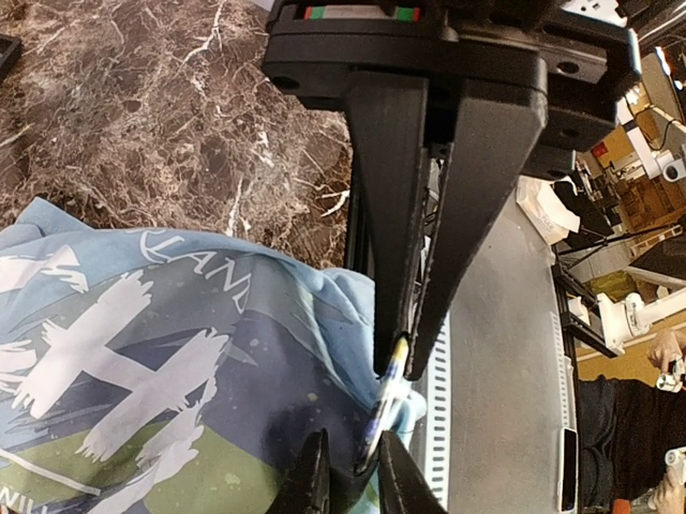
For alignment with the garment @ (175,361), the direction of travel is left.
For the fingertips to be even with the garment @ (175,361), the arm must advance 59 millimeters.
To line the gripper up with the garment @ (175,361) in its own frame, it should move 78 millimeters to the left and 21 millimeters down.
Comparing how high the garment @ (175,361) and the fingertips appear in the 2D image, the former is higher.
